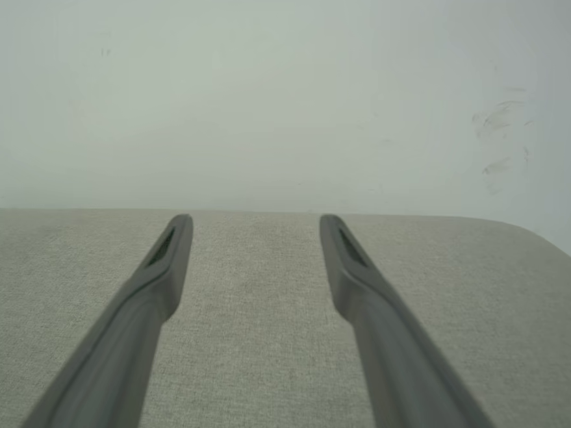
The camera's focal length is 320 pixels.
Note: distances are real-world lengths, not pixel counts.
The vector from the spot at pixel (306, 347) to the spot at pixel (67, 79) has a length of 0.703 metres.
Between the spot at pixel (442, 129) and the spot at pixel (306, 347), the nearer to the camera turns out to be the spot at pixel (306, 347).
The distance between the lens and the spot at pixel (67, 79) is 0.606 metres.
The estimated depth of the spot at pixel (98, 134) from the camera is 0.653 metres.
The spot at pixel (549, 184) sits 0.661 metres from the camera.
Along the camera's viewing axis, the spot at pixel (323, 108) is 0.615 metres out.
Along the camera's viewing axis, the spot at pixel (445, 50) is 0.566 metres out.
Between the spot at pixel (549, 184) and the spot at pixel (98, 134), the distance is 0.941 metres.
